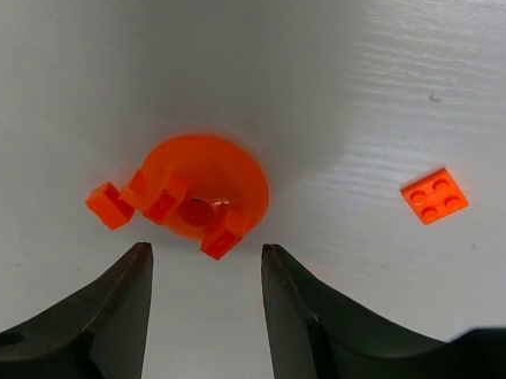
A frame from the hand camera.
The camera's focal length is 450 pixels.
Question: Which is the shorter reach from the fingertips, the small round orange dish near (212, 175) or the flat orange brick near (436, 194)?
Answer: the small round orange dish

